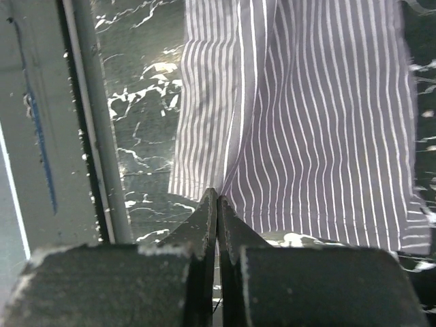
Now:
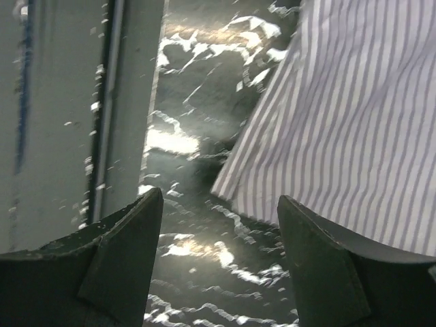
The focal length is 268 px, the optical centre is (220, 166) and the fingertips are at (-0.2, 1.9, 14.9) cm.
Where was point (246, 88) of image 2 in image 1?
[168, 113]
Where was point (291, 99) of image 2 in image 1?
[192, 109]
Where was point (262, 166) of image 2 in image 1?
[190, 164]
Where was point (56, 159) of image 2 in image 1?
[73, 198]
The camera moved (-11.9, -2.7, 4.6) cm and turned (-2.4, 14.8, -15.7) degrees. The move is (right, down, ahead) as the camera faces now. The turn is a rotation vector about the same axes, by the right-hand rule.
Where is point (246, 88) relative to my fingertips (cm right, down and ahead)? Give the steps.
Match in image 1: (168, 113)
Lens distortion: small
With the camera's turn undone = (168, 113) rotated by (2.4, -14.8, 15.7) degrees = (111, 73)
Parallax in x = 111 - 246 = -135 px
Pixels from centre = 111 - 220 = -109 px
Depth = (focal length · move right - pixels from centre · move ahead) / parallax = (268 · (-11.9) - (-109) · 4.6) / (-135) = (-3189.2 - (-501.4)) / (-135) = -2687.8 / (-135) = 19.9 cm
Right of the camera = (x - centre x) · depth / focal length = (246 - 220) · 19.9 / 268 = 1.9 cm
Down from the camera = (y - centre y) · depth / focal length = (88 - 166) · 19.9 / 268 = -5.8 cm
From the fingertips = (right, down, depth) - fingertips = (1.9, -5.8, 19.9) - (-0.2, 1.9, 14.9) = (2.1, -7.7, 5.0) cm
Between the fingers? no
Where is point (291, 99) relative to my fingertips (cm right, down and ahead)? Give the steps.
Match in image 1: (192, 109)
Lens distortion: small
With the camera's turn undone = (192, 109) rotated by (2.4, -14.8, 15.7) degrees = (138, 78)
Parallax in x = 138 - 291 = -153 px
Pixels from centre = 138 - 220 = -82 px
Depth = (focal length · move right - pixels from centre · move ahead) / parallax = (268 · (-11.9) - (-82) · 4.6) / (-153) = (-3189.2 - (-377.2)) / (-153) = -2812 / (-153) = 18.4 cm
Right of the camera = (x - centre x) · depth / focal length = (291 - 220) · 18.4 / 268 = 4.9 cm
Down from the camera = (y - centre y) · depth / focal length = (99 - 166) · 18.4 / 268 = -4.6 cm
From the fingertips = (right, down, depth) - fingertips = (4.9, -4.6, 18.4) - (-0.2, 1.9, 14.9) = (5.1, -6.5, 3.5) cm
Between the fingers? no
